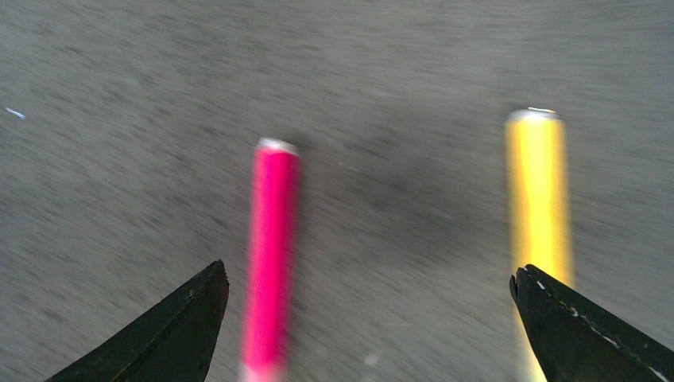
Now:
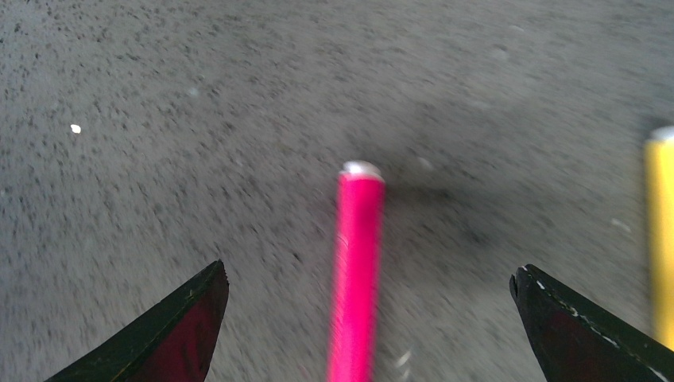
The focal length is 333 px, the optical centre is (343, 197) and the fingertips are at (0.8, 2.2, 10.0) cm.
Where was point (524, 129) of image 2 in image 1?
[419, 114]
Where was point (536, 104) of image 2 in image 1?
[428, 94]
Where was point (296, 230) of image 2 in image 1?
[223, 202]
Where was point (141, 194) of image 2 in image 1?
[80, 173]
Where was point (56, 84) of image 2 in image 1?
out of view
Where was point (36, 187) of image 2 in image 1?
out of view
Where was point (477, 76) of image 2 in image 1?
[380, 70]
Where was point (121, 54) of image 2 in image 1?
[62, 46]
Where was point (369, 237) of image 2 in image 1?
[282, 205]
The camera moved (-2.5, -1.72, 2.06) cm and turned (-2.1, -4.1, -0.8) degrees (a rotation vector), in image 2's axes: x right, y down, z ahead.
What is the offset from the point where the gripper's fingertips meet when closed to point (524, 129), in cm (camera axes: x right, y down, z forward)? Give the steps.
Match in image 1: (419, 114)
Lens distortion: small
Without the rotation = (419, 114) rotated by (2.1, 4.1, 0.8) degrees = (447, 100)
Disparity in x = 447 − 524 = -77 px
Pixels from centre = 447 − 343 = 104 px
Depth = (focal length × move right − pixels from centre × move ahead) ÷ disparity = (333 × (-2.5) − 104 × 2.06) ÷ (-77) = (-832.5 − 214.24) ÷ (-77) = -1046.74 ÷ (-77) = 13.6 cm
Right of the camera = (x − centre x) × depth ÷ focal length = (524 − 343) × 13.6 ÷ 333 = 7.4 cm
Down from the camera = (y − centre y) × depth ÷ focal length = (129 − 197) × 13.6 ÷ 333 = -2.8 cm
From the fingertips = (right, down, depth) − fingertips = (7.4, -2.8, 13.6) − (0.8, 2.2, 10.0) = (6.6, -5.0, 3.6) cm
If I closed now, would that point be between the fingertips? no
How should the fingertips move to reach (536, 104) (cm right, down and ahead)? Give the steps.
Match in image 1: (428, 94)
Lens distortion: small
Without the rotation = (428, 94) rotated by (2.1, 4.1, 0.8) degrees = (457, 79)
Disparity in x = 457 − 536 = -79 px
Pixels from centre = 457 − 343 = 114 px
Depth = (focal length × move right − pixels from centre × move ahead) ÷ disparity = (333 × (-2.5) − 114 × 2.06) ÷ (-79) = (-832.5 − 234.84) ÷ (-79) = -1067.34 ÷ (-79) = 13.5 cm
Right of the camera = (x − centre x) × depth ÷ focal length = (536 − 343) × 13.5 ÷ 333 = 7.8 cm
Down from the camera = (y − centre y) × depth ÷ focal length = (104 − 197) × 13.5 ÷ 333 = -3.8 cm
From the fingertips = (right, down, depth) − fingertips = (7.8, -3.8, 13.5) − (0.8, 2.2, 10.0) = (7.0, -6.0, 3.5) cm
If I closed now, would that point be between the fingertips? no
